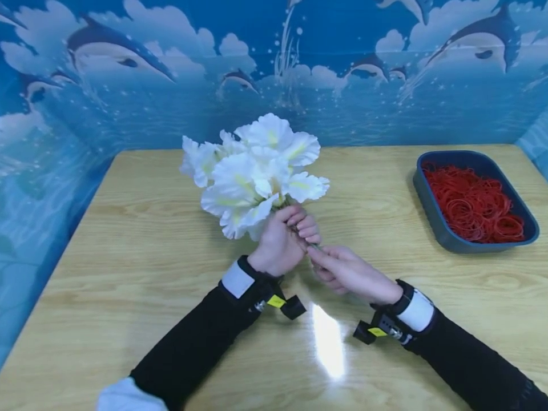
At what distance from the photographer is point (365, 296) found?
13.38 inches

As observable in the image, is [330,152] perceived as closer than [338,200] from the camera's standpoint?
No

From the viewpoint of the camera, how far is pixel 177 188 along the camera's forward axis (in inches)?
24.22

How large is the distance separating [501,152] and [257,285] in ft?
2.412

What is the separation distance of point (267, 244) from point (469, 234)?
38.8 centimetres

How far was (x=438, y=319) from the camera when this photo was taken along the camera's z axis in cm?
31.9

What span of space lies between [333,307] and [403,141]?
471mm

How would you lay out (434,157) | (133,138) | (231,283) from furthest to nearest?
(133,138), (434,157), (231,283)

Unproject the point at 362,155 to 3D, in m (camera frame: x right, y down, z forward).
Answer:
(0.214, -0.134, 0.638)

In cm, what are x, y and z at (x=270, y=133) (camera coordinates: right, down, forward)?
(-0.4, -10.9, 37.1)

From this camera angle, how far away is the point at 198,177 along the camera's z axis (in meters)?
0.357

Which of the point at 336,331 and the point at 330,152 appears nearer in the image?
the point at 336,331

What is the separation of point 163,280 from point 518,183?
795 mm

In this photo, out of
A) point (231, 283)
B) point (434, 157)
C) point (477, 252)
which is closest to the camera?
point (231, 283)

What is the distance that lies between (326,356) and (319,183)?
28.2 centimetres

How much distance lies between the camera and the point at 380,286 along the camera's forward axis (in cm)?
32.6

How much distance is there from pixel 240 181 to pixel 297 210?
0.312ft

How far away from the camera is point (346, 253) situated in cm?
36.7

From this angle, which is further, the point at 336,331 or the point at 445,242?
the point at 445,242

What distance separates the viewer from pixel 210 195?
378mm

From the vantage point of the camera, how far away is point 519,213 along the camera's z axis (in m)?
0.453

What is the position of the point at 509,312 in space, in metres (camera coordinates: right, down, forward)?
(0.379, 0.192, 0.401)

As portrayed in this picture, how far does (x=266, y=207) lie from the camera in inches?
13.43
